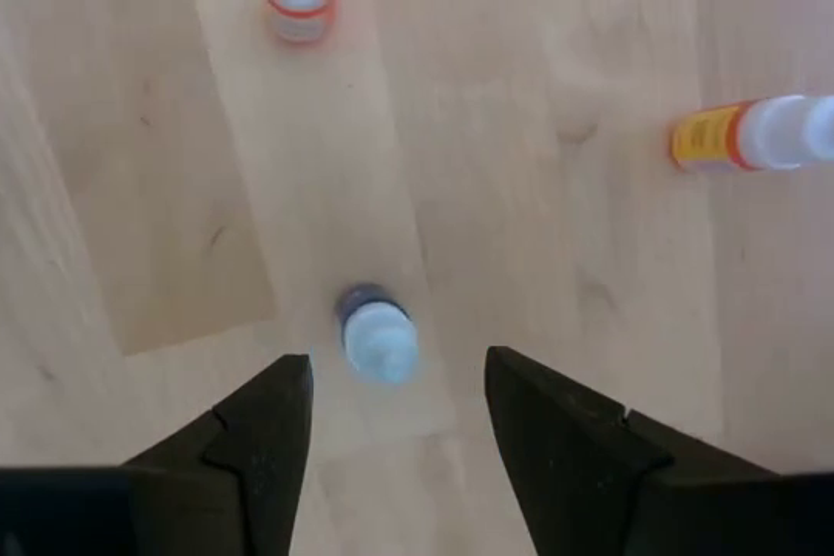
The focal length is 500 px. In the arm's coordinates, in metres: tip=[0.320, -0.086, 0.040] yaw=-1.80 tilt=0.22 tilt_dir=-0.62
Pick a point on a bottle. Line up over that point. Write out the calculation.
Bottle: pixel (774, 133)
Going straight down, the gripper lands at: (398, 357)
Gap right in the picture ≈ 0.093 m
Gap up in the picture ≈ 0.051 m
Picture right, in the arm's axes = (cos(yaw), sin(yaw)) = (cos(-1.80), sin(-1.80)) = (-0.227, -0.974)
Picture up, in the arm's axes = (-sin(yaw), cos(yaw)) = (0.974, -0.227)
Move = gap right · picture right + gap up · picture up = 0.093 · (-0.227, -0.974) + 0.051 · (0.974, -0.227) = (0.029, -0.102) m
Goal = tip + move = (0.320, -0.086) + (0.029, -0.102) = (0.349, -0.188) m
Length of the move = √(0.029² + (-0.102)²) = 0.106 m
Lined up to begin with (within 0.02 m)? 0.106 ≥ 0.02, so no
